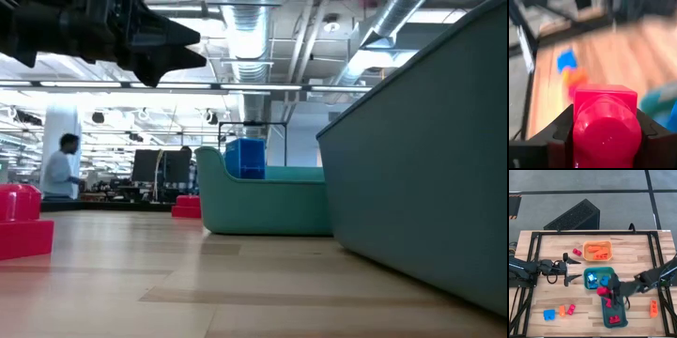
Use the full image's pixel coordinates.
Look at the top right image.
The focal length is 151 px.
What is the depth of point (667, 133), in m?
0.06
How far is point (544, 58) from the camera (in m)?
0.56
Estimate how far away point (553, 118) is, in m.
0.39
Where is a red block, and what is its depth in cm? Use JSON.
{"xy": [605, 122], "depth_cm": 5.8}
